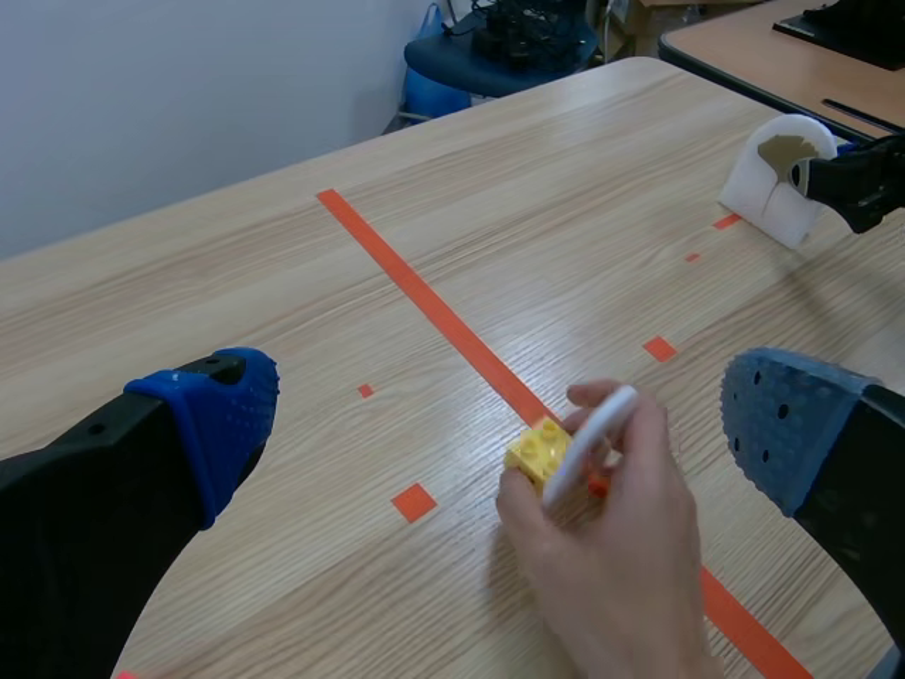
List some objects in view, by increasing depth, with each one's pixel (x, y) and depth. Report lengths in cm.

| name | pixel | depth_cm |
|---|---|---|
| blue chair | [446, 60] | 150.3 |
| blue plastic bag | [423, 96] | 177.9 |

